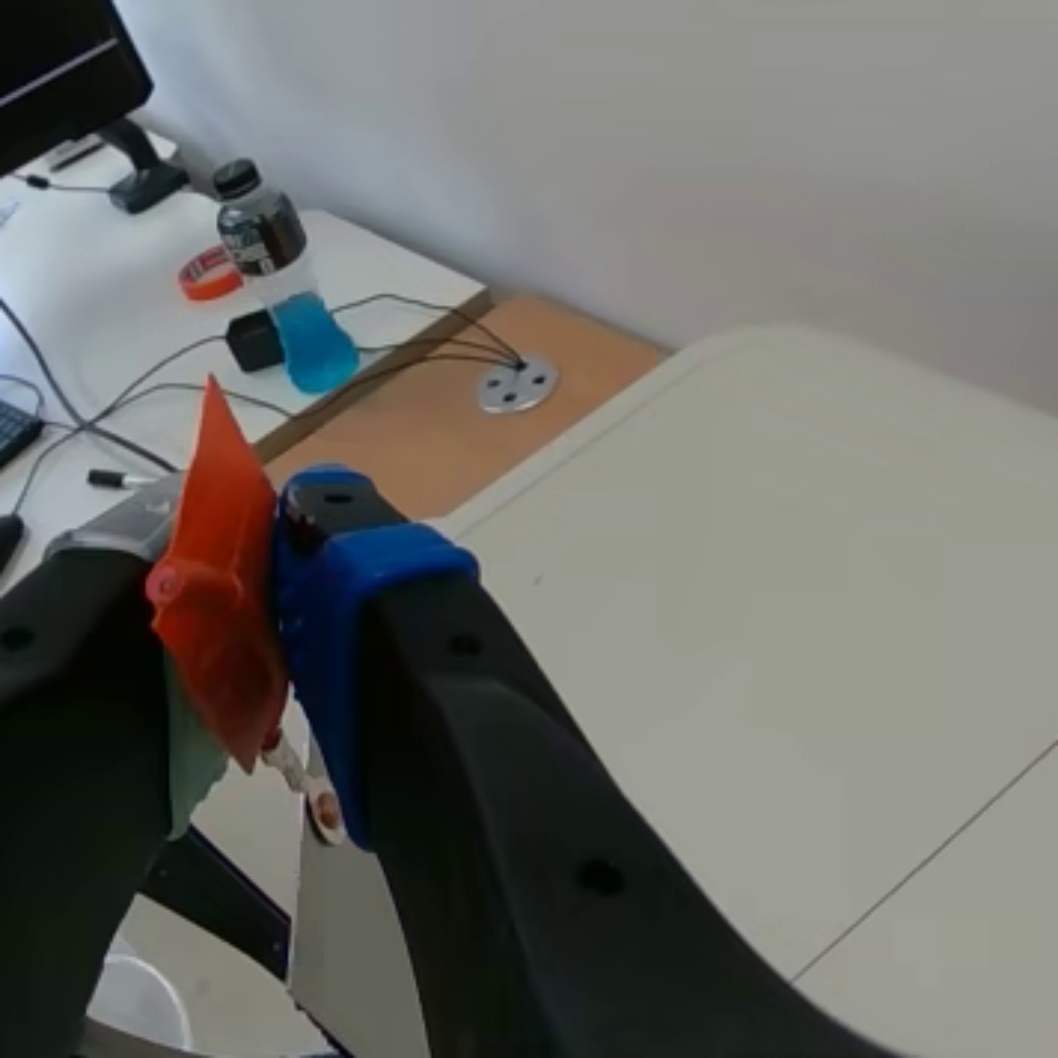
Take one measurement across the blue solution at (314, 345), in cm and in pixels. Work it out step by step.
True size ≈ 9.2 cm
Endpoints: (291, 299), (335, 387)
Apparent size = √((335 − 291)² + (387 − 299)²) = 98 px
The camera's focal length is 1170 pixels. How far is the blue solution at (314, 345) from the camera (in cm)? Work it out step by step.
Distance from the camera = focal length × true size ÷ apparent size = 1170 × 9.2 ÷ 98 = 109.8 cm
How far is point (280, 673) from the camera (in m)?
0.115
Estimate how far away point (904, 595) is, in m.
0.456
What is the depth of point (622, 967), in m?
0.060
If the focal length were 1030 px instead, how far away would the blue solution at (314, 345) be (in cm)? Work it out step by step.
Distance from the camera = focal length × true size ÷ apparent size = 1030 × 9.2 ÷ 98 = 96.7 cm
